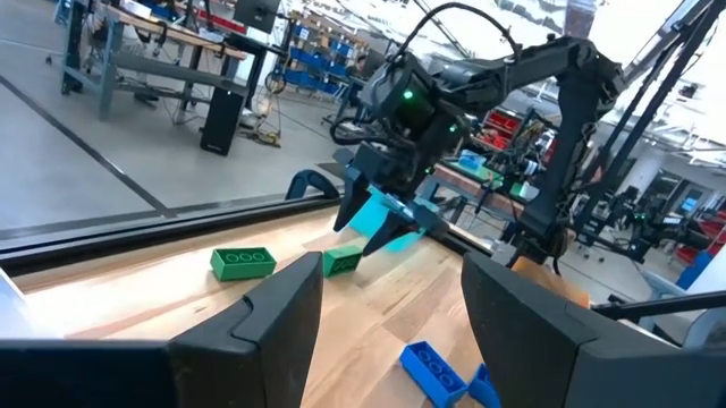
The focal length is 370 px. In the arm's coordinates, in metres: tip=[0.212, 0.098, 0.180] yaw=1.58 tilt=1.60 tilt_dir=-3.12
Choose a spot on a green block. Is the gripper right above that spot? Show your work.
Green block: at (238, 262)
Where the gripper would land: below the picture
Gap right in the picture ~ -0.092 m
Gap up in the picture ~ 0.263 m
Picture right, in the arm's axes = (cos(yaw), sin(yaw)) = (cos(1.58), sin(1.58)) = (-0.009, 1.000)
Picture up, in the arm's axes = (-sin(yaw), cos(yaw)) = (-1.000, -0.009)
Move = gap right * picture right + gap up * picture up = -0.092 * (-0.009, 1.000) + 0.263 * (-1.000, -0.009) = (-0.262, -0.094) m
New position = tip + move = (0.212, 0.098) + (-0.262, -0.094) = (-0.050, 0.004) m
Distance to move = sqrt((-0.262)**2 + (-0.094)**2) = 0.278 m
Lined up (within 0.02 m)? 0.278 >= 0.02, so no
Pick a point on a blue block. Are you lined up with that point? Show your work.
Blue block: at (442, 384)
Where the gripper would land: below the picture
Gap right in the picture ~ 0.137 m
Gap up in the picture ~ 0.178 m
Picture right, in the arm's axes = (cos(yaw), sin(yaw)) = (cos(1.58), sin(1.58)) = (-0.009, 1.000)
Picture up, in the arm's axes = (-sin(yaw), cos(yaw)) = (-1.000, -0.009)
Move = gap right * picture right + gap up * picture up = 0.137 * (-0.009, 1.000) + 0.178 * (-1.000, -0.009) = (-0.179, 0.135) m
New position = tip + move = (0.212, 0.098) + (-0.179, 0.135) = (0.033, 0.233) m
Distance to move = sqrt((-0.179)**2 + 0.135**2) = 0.224 m
Lined up (within 0.02 m)? 0.224 >= 0.02, so no
